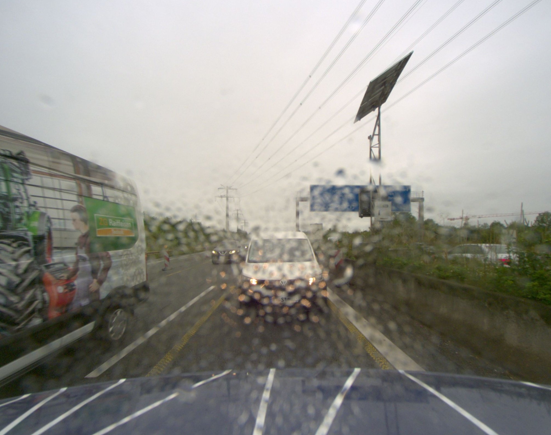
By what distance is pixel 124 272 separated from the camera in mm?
3832

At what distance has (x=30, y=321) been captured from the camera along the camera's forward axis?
2.27 metres

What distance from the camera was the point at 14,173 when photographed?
241 centimetres

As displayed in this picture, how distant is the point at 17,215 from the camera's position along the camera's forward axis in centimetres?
234

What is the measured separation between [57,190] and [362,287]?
7107 mm

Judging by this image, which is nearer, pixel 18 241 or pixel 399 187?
pixel 18 241

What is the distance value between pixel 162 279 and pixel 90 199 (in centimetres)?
908

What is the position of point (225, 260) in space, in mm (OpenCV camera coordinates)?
(-3502, 3020, 17292)

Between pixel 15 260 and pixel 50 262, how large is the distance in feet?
1.26

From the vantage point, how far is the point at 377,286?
639 cm

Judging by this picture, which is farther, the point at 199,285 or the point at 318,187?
the point at 318,187

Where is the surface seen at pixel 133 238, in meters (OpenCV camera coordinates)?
(-2.42, 0.36, 4.25)

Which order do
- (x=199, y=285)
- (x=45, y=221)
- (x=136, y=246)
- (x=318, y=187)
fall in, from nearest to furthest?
(x=45, y=221), (x=136, y=246), (x=199, y=285), (x=318, y=187)

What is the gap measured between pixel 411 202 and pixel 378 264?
38.5m

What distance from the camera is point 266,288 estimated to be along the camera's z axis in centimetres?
447

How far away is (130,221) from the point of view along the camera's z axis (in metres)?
4.22

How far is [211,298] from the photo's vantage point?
7257mm

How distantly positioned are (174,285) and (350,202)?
34906 millimetres

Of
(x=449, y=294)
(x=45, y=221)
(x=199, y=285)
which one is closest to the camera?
(x=45, y=221)

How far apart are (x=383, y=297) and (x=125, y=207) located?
5749 millimetres

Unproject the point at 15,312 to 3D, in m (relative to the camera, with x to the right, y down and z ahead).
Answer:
(-2.37, 0.87, 2.18)

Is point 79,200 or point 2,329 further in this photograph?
point 79,200

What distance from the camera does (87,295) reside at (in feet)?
9.99
